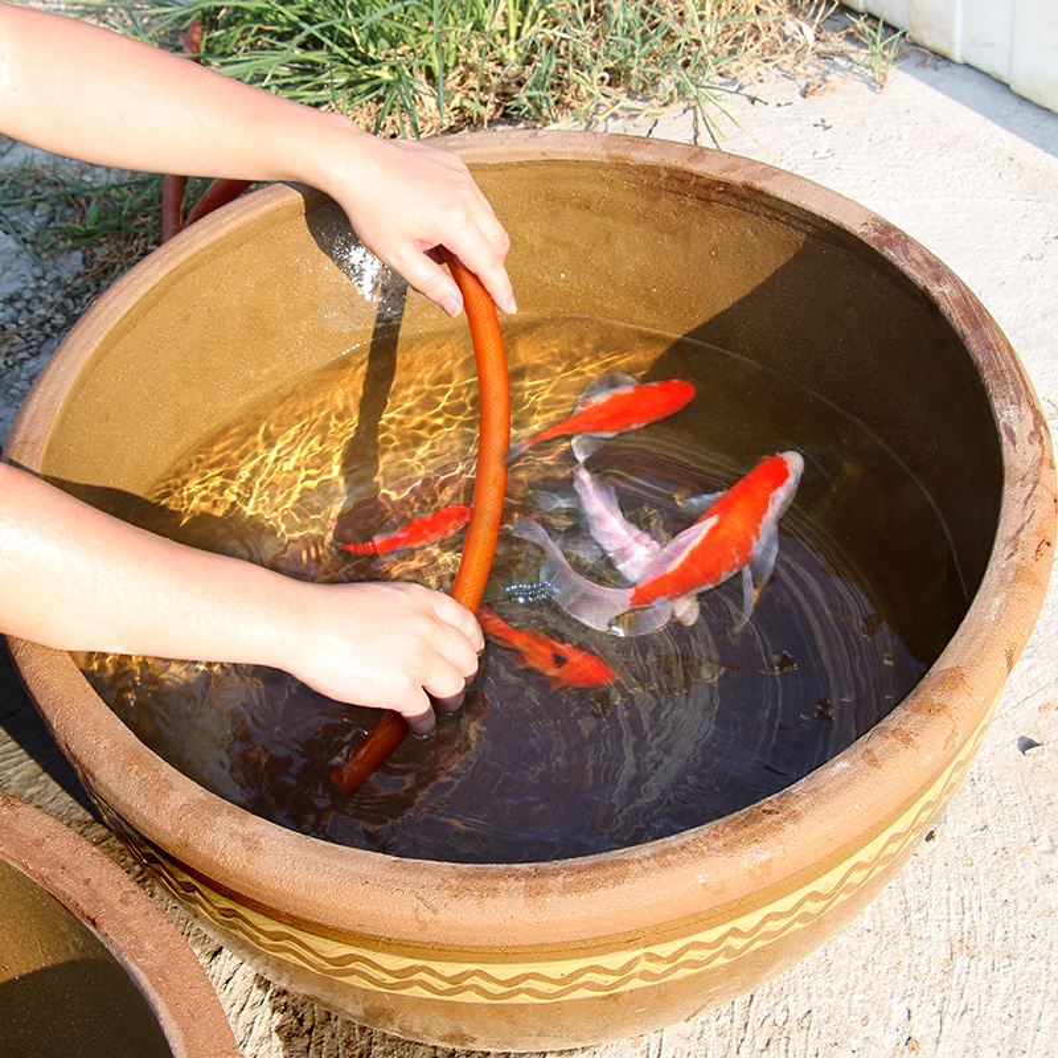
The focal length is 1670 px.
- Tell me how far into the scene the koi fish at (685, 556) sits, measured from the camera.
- The koi fish at (685, 556) sits about 101.7 centimeters away.
